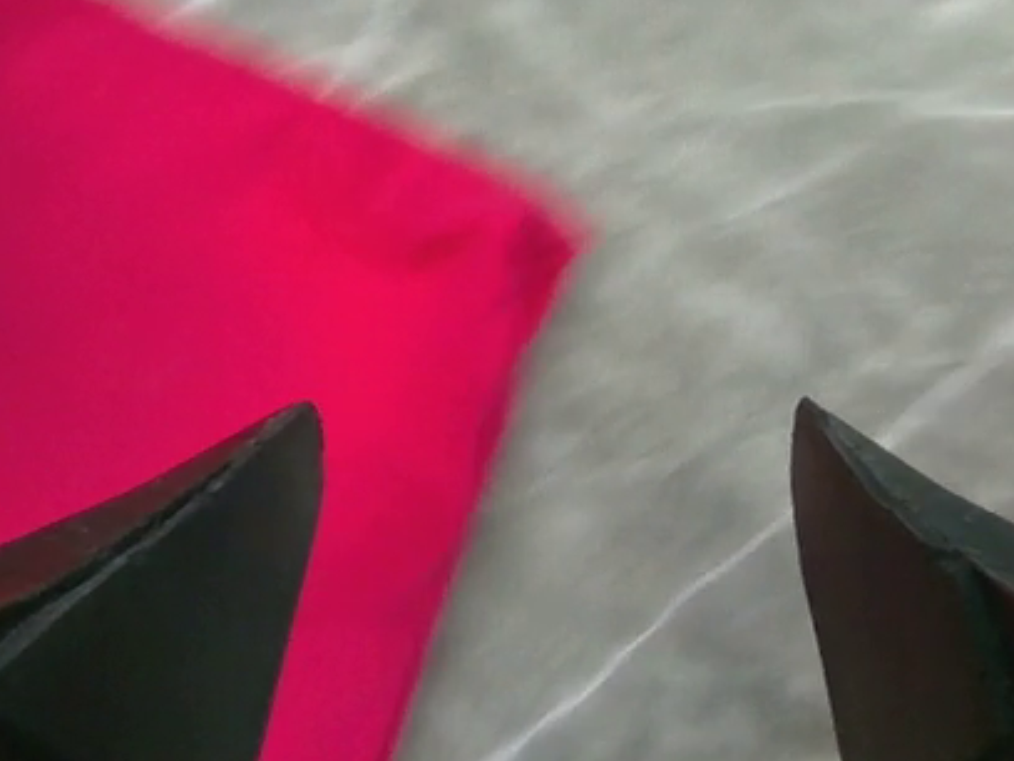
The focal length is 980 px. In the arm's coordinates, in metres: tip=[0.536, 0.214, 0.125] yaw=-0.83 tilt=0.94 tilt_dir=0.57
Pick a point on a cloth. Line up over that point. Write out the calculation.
Cloth: at (78, 244)
Spot straight below the gripper: (477, 396)
Gap right in the picture: about -0.094 m
Gap up in the picture: about 0.035 m
Picture right, in the arm's axes = (cos(yaw), sin(yaw)) = (cos(-0.83), sin(-0.83)) = (0.675, -0.738)
Picture up, in the arm's axes = (-sin(yaw), cos(yaw)) = (0.738, 0.675)
Move = gap right * picture right + gap up * picture up = -0.094 * (0.675, -0.738) + 0.035 * (0.738, 0.675) = (-0.038, 0.093) m
New position = tip + move = (0.536, 0.214) + (-0.038, 0.093) = (0.498, 0.307) m
Distance to move = sqrt((-0.038)^2 + 0.093^2) = 0.100 m
Lined up before the move (within 0.02 m)? 0.100 >= 0.02, so no
